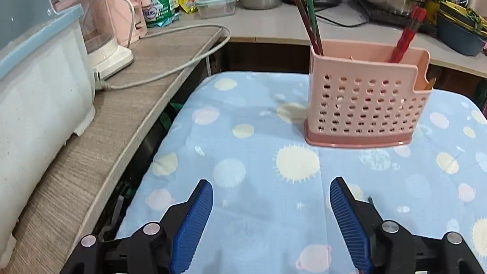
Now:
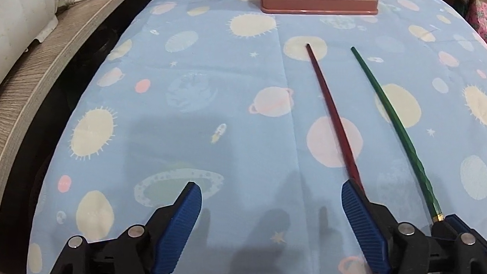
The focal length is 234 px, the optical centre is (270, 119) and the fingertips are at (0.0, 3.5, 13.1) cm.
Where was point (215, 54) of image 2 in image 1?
[264, 199]
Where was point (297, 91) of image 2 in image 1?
[335, 247]
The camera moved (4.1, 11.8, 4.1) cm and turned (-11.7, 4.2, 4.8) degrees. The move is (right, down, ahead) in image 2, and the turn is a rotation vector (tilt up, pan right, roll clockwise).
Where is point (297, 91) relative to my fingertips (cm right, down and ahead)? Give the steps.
In image 1: (335, 247)
Lens distortion: too large to triangulate
Estimated depth ≈ 21.9 cm
Right of the camera = (x - centre x) × depth / focal length = (297 - 270) × 21.9 / 234 = 2.5 cm
Down from the camera = (y - centre y) × depth / focal length = (91 - 119) × 21.9 / 234 = -2.6 cm
From the fingertips = (right, down, depth) - fingertips = (2.5, -2.6, 21.9) - (0.0, 3.5, 13.1) = (2.5, -6.1, 8.8) cm
Is that point where the fingertips would close? no
